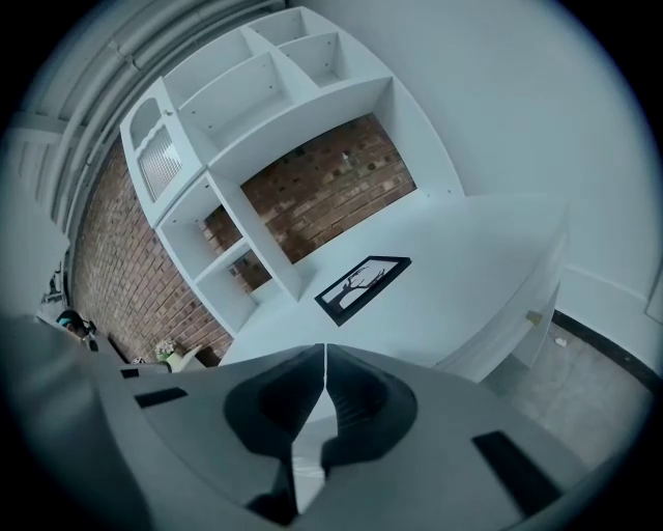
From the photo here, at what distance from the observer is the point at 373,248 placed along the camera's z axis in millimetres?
515

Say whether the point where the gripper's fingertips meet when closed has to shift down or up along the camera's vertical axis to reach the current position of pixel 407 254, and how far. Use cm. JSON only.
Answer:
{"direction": "up", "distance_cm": 8.8}

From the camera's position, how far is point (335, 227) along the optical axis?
73.6 centimetres

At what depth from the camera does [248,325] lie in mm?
529

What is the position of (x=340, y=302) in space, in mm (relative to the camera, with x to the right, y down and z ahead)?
(24, 70, 325)

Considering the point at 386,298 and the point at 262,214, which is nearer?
the point at 386,298

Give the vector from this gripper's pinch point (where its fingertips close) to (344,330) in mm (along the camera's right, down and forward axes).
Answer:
(33, 50, 146)

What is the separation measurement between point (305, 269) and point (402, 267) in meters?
0.463

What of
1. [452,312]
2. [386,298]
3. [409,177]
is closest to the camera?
[452,312]

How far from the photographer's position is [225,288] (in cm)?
56.7

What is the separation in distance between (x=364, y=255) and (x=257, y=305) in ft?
1.742

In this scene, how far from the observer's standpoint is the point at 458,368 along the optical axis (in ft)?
0.445

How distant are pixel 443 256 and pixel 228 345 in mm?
1181

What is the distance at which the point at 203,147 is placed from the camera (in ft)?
1.217

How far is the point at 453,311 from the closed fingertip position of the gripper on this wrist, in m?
0.172

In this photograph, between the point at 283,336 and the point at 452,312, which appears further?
the point at 283,336

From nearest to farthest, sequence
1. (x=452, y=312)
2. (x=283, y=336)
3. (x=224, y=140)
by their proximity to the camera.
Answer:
(x=452, y=312) → (x=283, y=336) → (x=224, y=140)

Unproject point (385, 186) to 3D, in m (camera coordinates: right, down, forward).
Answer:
(0.285, -0.416, 0.703)

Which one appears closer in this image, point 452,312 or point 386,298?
point 452,312

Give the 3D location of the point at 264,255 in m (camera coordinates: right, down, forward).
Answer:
(-0.192, -0.040, 0.446)

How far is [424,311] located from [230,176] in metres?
0.688

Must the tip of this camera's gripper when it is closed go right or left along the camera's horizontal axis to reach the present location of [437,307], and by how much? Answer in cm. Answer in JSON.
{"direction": "right", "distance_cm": 15.3}

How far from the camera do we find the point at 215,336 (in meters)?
0.830

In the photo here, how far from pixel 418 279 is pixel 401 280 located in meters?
0.033

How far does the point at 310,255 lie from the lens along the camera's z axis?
2.222 feet

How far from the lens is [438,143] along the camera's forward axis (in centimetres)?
38.1
